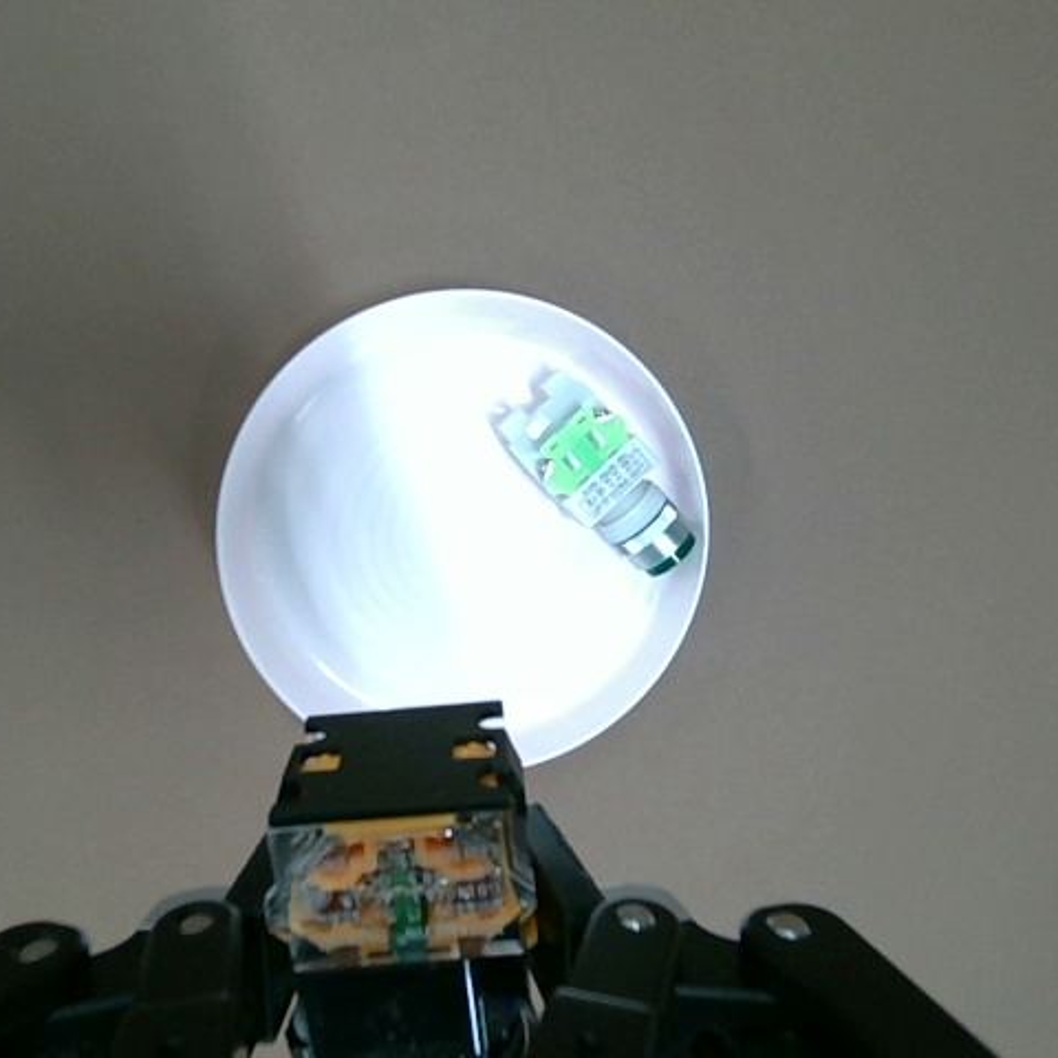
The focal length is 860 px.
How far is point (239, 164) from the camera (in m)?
0.304
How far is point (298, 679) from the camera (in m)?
0.327
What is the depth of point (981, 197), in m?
0.330
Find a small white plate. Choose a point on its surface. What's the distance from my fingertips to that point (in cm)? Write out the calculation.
Where the fingertips would meet: at (415, 843), depth: about 16.4 cm
Small white plate: at (402, 571), depth: about 33.2 cm
Ahead = object depth - fingertip depth = 33.2 - 16.4 = 16.8 cm
Right of the fingertips: about -1.6 cm
Down from the fingertips: about -4.4 cm
Distance = sqrt(ahead^2 + right^2 + down^2) = sqrt(16.8^2 + (-1.6)^2 + (-4.4)^2) = 17.4 cm
